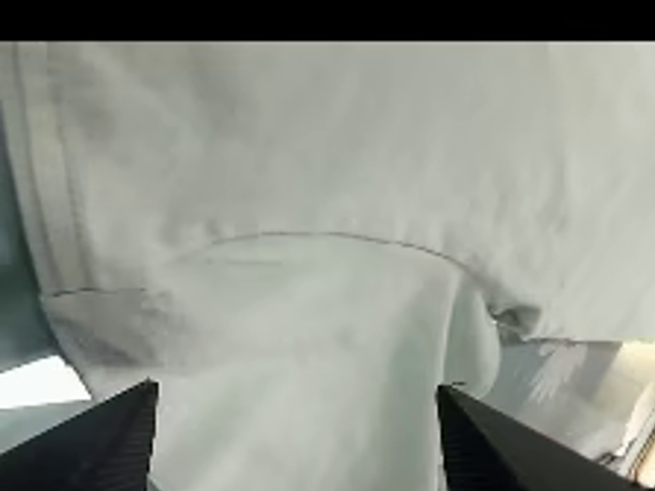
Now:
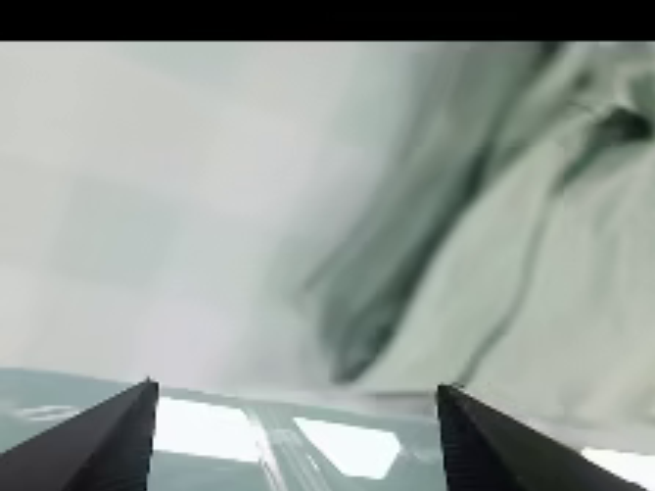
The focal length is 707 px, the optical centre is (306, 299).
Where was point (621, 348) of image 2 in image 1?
out of view
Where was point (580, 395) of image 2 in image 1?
out of view
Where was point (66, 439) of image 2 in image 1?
on the gripper
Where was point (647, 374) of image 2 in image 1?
out of view
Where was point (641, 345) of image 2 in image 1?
out of view
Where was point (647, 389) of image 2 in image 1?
out of view
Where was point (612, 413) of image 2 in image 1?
out of view
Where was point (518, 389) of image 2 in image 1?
out of view
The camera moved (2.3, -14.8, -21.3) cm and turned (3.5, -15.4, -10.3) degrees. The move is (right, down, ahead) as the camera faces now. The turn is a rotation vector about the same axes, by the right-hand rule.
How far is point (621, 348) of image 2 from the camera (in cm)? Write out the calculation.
Match in image 1: out of view, so can't triangulate
Estimated depth ≈ 43.3 cm
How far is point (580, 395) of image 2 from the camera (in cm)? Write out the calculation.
Match in image 1: out of view, so can't triangulate
Estimated depth ≈ 44.0 cm
